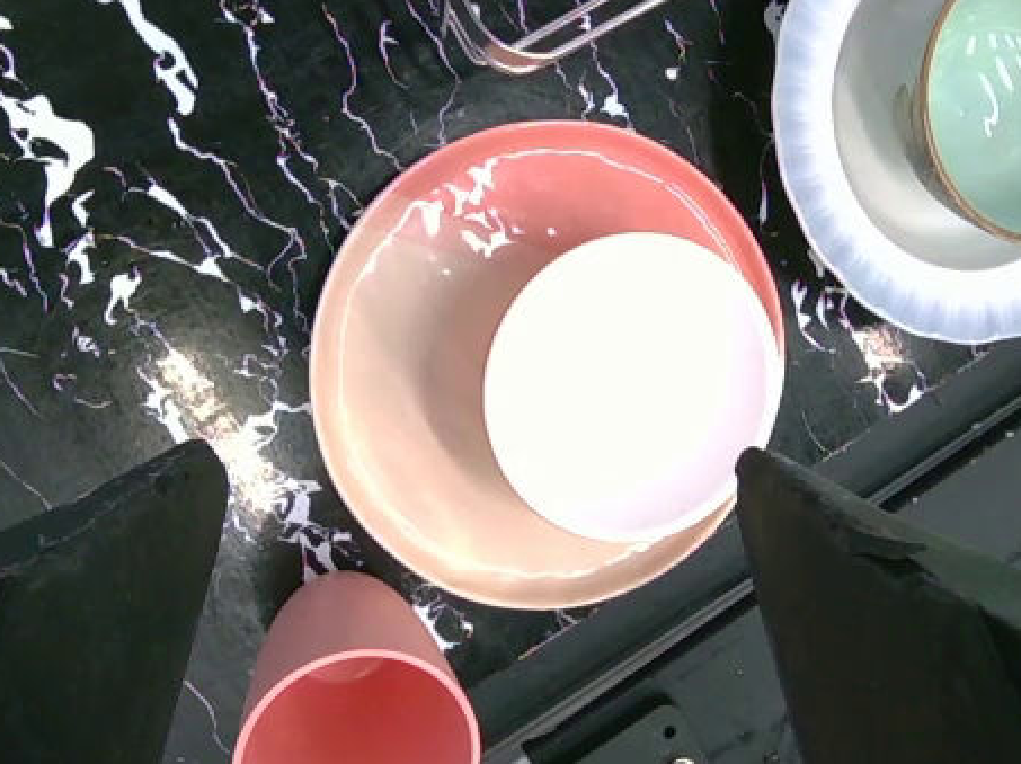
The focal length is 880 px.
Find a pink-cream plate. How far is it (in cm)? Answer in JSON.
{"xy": [404, 382], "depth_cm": 36.5}
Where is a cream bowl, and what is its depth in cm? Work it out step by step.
Location: (627, 382)
Opposite edges: (543, 514), (715, 255)
Size in the image = sqrt((715 - 543)**2 + (514 - 255)**2) = 311 px
True size ~ 11.5 cm
Depth = focal length * true size / size in the image = 880 * 11.5 / 311 = 32.5 cm
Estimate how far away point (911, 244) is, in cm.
38.3
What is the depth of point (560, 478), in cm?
32.8
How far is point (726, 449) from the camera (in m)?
0.345
